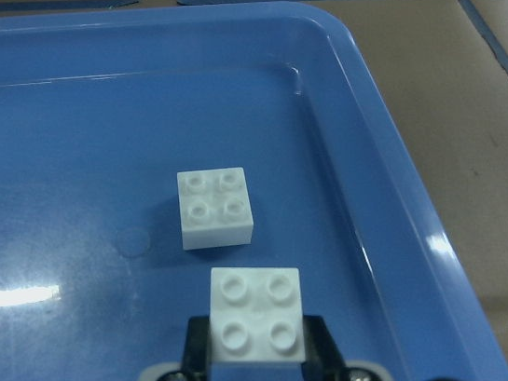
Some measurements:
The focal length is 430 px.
[request] In the camera image, is the held block at column 256, row 313 up or down from the free block at column 214, row 208?
[reply] Down
[request] Is the free block at column 214, row 208 narrow enough for a parallel gripper with a 0.58 inches stroke?
[reply] No
